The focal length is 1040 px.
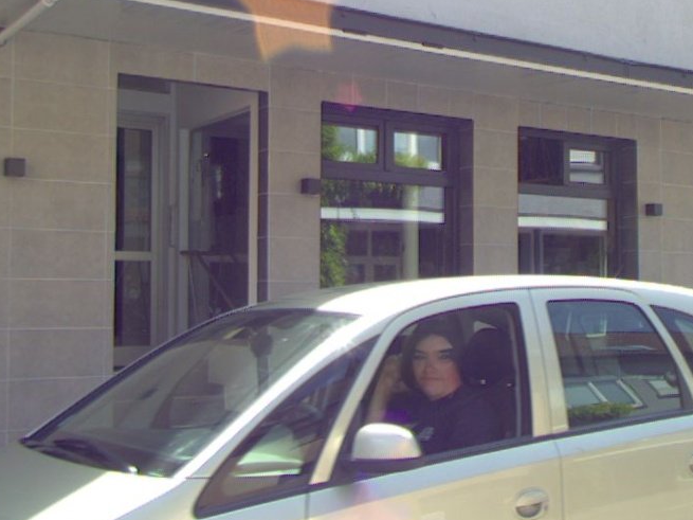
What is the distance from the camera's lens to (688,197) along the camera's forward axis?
987 centimetres

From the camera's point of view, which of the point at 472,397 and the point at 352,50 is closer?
the point at 472,397

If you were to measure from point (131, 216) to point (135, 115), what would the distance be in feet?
4.69

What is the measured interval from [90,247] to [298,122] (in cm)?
180

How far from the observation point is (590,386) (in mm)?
3980

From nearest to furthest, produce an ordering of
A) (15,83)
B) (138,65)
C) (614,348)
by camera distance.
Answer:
1. (614,348)
2. (15,83)
3. (138,65)

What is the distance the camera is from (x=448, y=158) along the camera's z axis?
853 centimetres

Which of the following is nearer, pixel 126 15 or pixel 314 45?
pixel 126 15

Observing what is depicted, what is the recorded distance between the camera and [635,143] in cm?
947

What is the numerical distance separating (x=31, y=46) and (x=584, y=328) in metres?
4.13

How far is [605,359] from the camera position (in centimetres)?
398

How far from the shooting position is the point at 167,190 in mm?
8945

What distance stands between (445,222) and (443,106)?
0.92 metres

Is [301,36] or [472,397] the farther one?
[301,36]

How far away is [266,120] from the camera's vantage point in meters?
7.48

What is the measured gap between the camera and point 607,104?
9255 millimetres

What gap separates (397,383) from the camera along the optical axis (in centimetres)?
345

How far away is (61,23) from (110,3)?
1.14ft

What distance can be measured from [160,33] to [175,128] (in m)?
1.96

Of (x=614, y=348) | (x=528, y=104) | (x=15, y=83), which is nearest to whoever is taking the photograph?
(x=614, y=348)

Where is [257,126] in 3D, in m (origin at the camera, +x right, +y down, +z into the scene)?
(-0.64, -0.92, 7.52)

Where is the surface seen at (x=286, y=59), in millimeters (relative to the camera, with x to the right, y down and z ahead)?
(-437, -1392, 7553)

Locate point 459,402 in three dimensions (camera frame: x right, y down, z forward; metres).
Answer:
(0.46, 0.56, 4.23)
